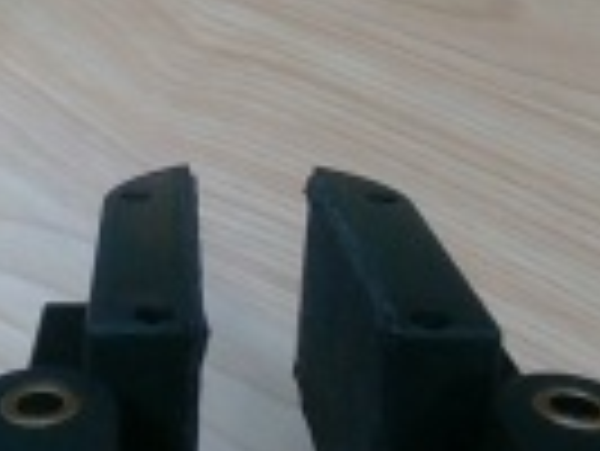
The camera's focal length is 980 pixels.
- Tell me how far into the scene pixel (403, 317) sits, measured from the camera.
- About 3.2 inches from the camera.
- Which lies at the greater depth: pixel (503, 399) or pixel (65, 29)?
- I think pixel (65, 29).
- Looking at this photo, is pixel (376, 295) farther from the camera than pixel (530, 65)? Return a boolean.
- False
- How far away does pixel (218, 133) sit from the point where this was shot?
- 7.3 inches, roughly.
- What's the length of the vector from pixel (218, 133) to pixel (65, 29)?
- It's about 1.6 inches.
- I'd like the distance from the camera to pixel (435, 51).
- About 8.1 inches from the camera.
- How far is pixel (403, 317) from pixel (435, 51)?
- roughly 5.2 inches
